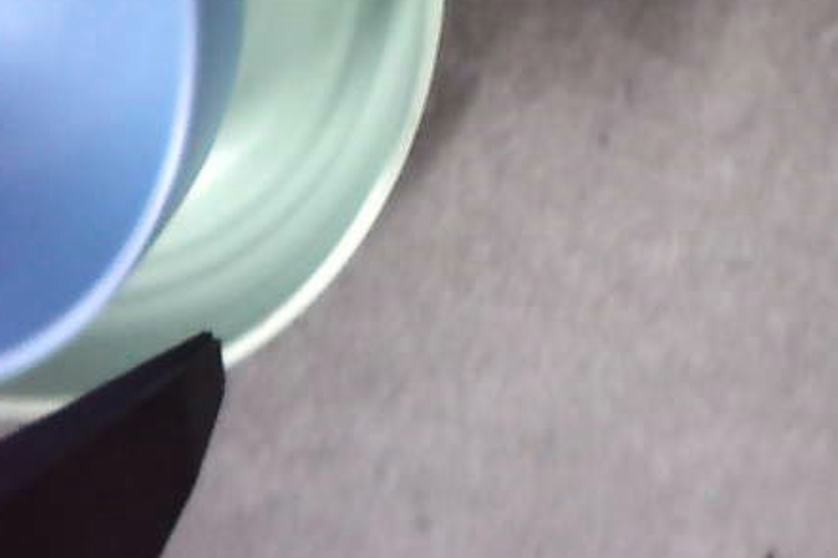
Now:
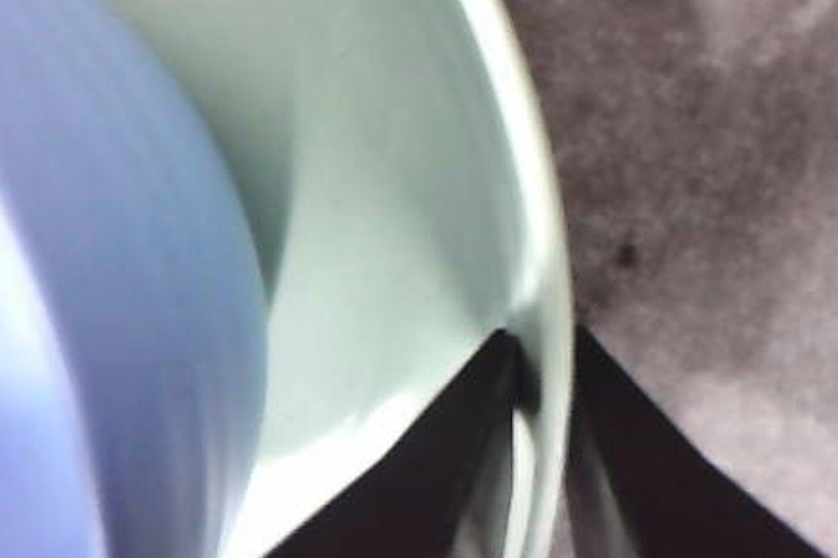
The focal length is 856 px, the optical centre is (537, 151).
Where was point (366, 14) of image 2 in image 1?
out of view
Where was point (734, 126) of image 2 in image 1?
out of view
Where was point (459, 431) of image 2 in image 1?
on the gripper
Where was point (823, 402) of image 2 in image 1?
out of view
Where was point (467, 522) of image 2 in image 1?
on the gripper
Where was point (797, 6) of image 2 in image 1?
out of view
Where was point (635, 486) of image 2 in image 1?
on the gripper
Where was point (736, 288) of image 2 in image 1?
out of view
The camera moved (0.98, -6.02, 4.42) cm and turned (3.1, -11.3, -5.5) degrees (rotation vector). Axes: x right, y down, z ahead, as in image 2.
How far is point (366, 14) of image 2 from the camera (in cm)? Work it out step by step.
In image 1: out of view, so can't triangulate
Depth by eye ≈ 12.4 cm
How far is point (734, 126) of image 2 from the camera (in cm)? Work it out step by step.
In image 1: out of view, so can't triangulate
Depth by eye ≈ 11.4 cm
